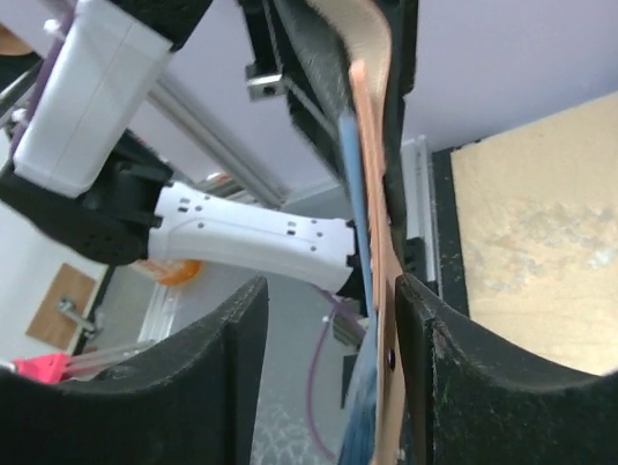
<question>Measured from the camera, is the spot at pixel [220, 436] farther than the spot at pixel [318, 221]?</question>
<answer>No.</answer>
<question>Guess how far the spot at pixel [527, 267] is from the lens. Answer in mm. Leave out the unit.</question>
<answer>511</answer>
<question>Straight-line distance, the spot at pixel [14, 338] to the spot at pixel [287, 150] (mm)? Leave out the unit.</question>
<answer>2246</answer>
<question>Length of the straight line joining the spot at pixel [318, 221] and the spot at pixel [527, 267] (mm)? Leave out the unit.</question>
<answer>252</answer>
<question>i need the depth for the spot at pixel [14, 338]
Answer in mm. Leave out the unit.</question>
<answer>2352</answer>
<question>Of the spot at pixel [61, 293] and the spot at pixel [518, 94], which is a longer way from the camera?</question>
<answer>spot at pixel [61, 293]</answer>
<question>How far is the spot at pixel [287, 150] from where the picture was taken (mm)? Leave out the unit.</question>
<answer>778</answer>
